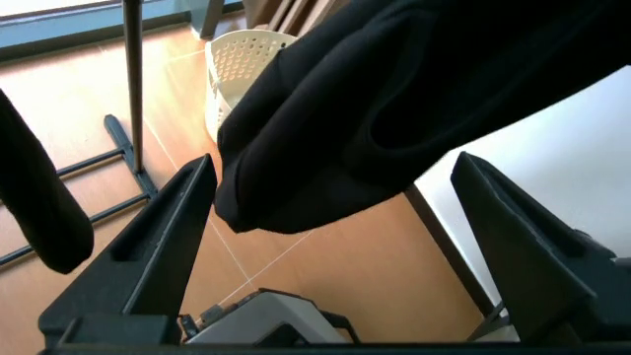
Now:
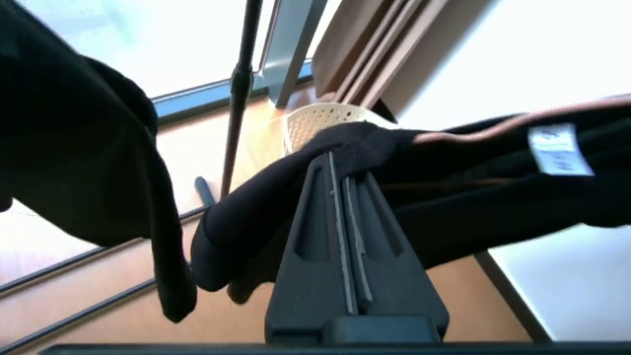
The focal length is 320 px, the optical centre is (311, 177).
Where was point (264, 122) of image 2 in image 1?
[187, 54]
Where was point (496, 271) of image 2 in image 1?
[425, 210]
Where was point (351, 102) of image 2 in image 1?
[287, 32]
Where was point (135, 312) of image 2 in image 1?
[37, 272]
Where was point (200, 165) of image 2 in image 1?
[109, 101]
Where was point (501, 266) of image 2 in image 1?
[430, 204]
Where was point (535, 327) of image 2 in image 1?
[456, 257]
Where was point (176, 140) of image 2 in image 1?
[75, 70]
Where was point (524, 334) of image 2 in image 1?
[446, 263]
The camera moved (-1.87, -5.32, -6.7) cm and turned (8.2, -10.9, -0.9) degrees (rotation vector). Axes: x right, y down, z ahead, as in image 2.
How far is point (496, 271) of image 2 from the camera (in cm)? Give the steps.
Same point in image 1: (425, 210)
Lens distortion: small
With the camera's turn undone = (425, 210) rotated by (-8.2, 10.9, 0.9) degrees = (503, 265)
Disparity in x = 503 - 496 = 7 px, too small to triangulate
Depth ≈ 135.6 cm
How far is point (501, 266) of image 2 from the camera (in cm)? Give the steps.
Same point in image 1: (430, 204)
Lens distortion: small
With the camera's turn undone = (430, 204) rotated by (-8.2, 10.9, 0.9) degrees = (509, 259)
Disparity in x = 509 - 501 = 8 px, too small to triangulate
Depth ≈ 136.2 cm
